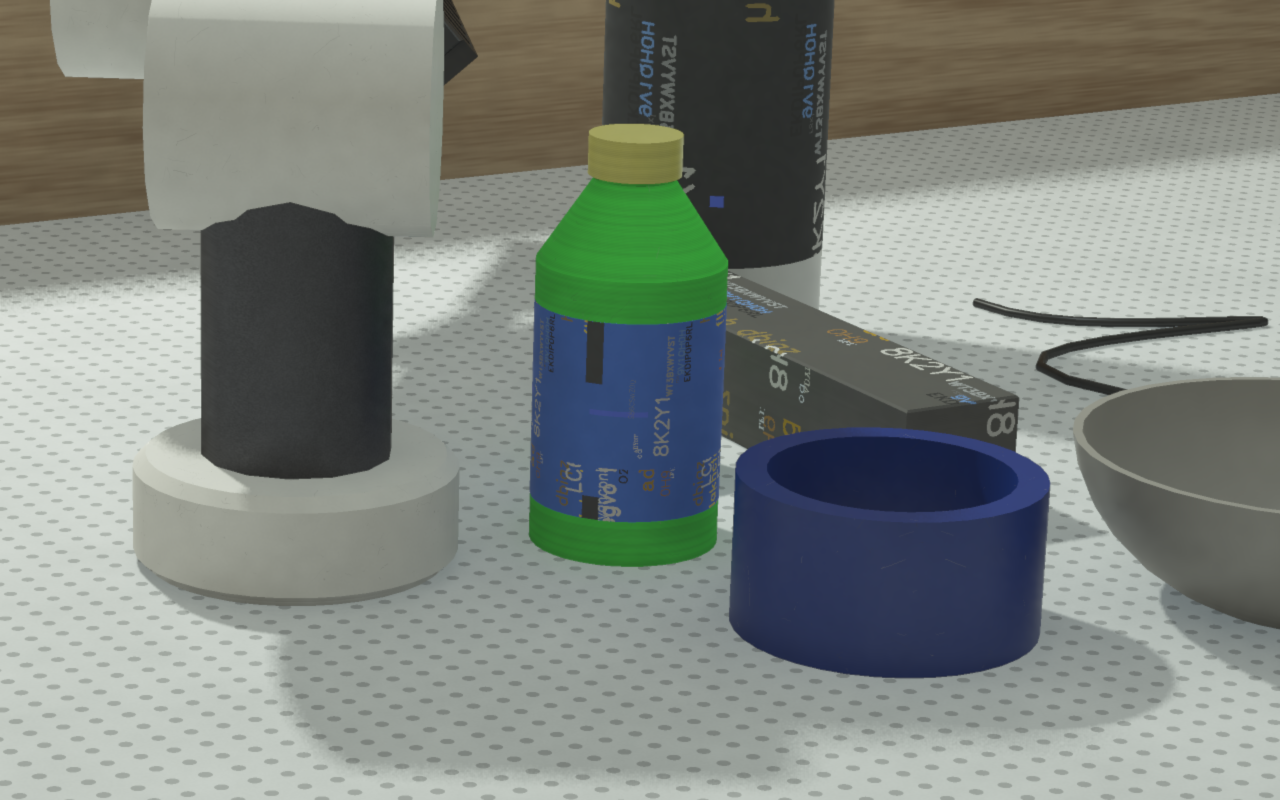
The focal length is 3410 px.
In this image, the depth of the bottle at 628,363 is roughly one hundred six centimetres.
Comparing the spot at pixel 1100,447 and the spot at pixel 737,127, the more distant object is the spot at pixel 737,127.
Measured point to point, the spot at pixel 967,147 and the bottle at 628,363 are sixty-nine centimetres apart.
